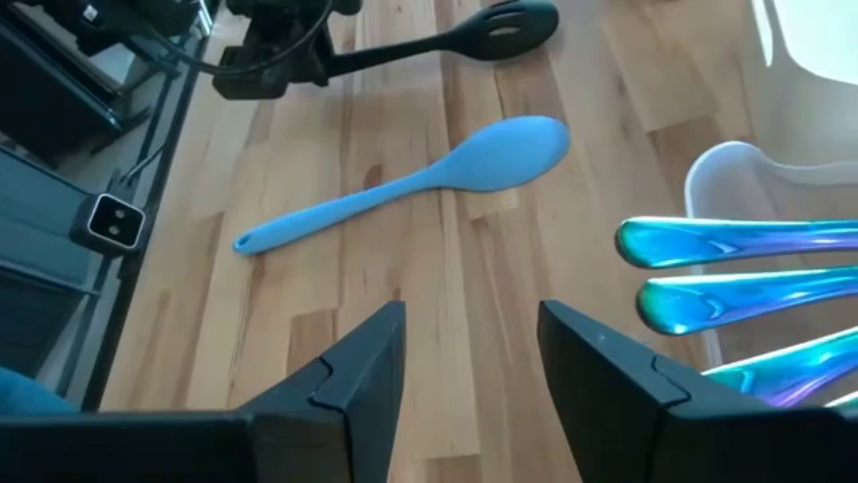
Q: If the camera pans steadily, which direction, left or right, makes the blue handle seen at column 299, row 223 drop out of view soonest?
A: right
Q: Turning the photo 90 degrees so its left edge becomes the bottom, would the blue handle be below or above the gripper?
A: below
